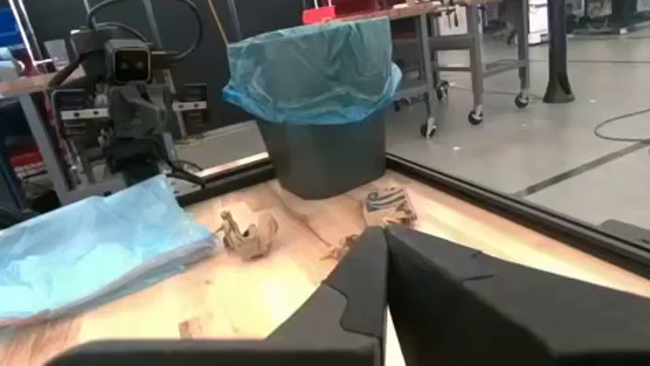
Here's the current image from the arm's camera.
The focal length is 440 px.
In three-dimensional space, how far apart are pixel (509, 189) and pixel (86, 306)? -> about 2.22m
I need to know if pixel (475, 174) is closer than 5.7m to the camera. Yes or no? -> yes
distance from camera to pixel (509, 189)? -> about 2.32m
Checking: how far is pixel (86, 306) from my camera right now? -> about 0.49m
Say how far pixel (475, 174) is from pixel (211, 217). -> about 2.21m
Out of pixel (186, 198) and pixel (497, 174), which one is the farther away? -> pixel (497, 174)
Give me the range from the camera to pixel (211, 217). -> about 0.67m
